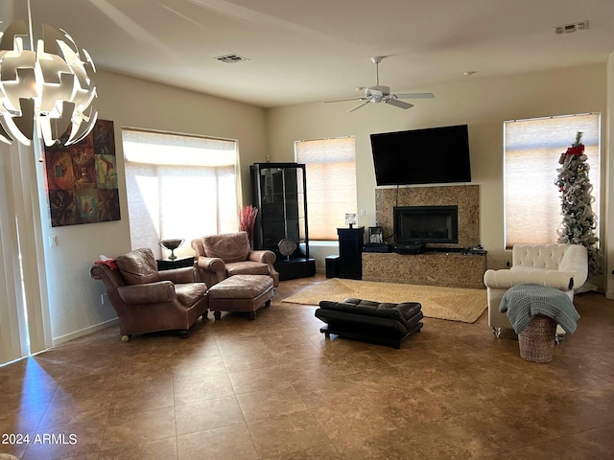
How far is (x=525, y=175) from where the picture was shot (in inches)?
259

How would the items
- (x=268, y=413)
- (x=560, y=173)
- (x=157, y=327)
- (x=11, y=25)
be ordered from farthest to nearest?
(x=560, y=173), (x=157, y=327), (x=268, y=413), (x=11, y=25)

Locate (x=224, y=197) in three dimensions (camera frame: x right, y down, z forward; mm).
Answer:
(-1410, -552, 7520)

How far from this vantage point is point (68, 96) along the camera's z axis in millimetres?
2043

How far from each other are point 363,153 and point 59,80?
619 cm

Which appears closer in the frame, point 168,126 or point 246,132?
point 168,126

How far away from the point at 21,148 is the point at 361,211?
5.22m

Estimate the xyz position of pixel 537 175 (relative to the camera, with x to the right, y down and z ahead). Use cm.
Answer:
(343, -81, 650)

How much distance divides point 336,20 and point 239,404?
11.1ft

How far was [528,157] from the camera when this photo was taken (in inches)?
257

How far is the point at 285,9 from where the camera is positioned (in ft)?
12.1

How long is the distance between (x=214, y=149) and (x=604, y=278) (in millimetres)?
6109

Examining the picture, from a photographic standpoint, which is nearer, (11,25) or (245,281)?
(11,25)

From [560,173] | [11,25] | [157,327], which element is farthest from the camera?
[560,173]

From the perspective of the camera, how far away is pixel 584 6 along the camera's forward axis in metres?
3.85

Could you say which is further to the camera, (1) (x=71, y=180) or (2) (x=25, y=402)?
(1) (x=71, y=180)

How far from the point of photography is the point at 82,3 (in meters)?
3.41

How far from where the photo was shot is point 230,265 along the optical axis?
21.6ft

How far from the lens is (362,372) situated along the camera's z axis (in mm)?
3787

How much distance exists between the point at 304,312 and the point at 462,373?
2377 mm

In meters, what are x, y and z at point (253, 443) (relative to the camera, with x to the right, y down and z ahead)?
(-0.34, 1.36, 2.79)

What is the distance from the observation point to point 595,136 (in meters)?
6.11

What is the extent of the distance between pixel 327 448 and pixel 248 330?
247cm
